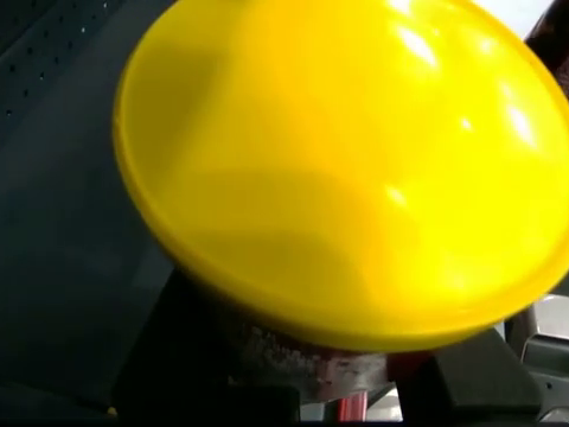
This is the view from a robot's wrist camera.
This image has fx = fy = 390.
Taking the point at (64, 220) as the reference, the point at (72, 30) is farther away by 11.4cm.
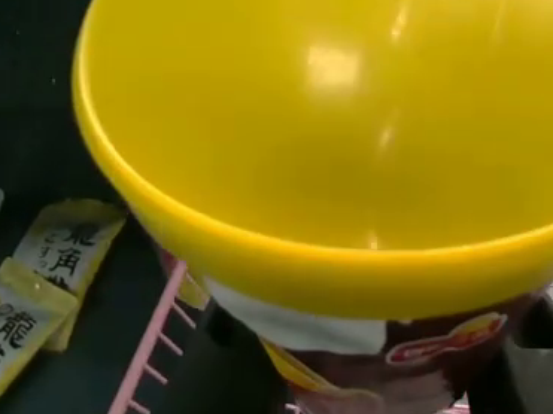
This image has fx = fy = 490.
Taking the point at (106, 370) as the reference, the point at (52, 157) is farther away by 8.5cm.
